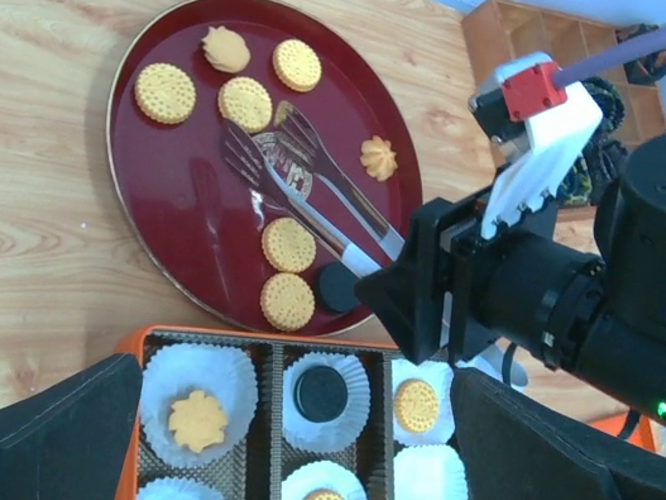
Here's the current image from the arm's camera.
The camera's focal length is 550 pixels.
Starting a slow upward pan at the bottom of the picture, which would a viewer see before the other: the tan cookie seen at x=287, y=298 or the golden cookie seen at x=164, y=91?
The tan cookie.
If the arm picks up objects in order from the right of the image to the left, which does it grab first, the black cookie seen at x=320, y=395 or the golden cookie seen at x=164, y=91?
The black cookie.
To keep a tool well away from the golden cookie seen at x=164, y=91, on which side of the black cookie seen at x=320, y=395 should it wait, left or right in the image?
Right.
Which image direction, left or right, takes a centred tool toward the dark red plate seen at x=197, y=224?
Left.
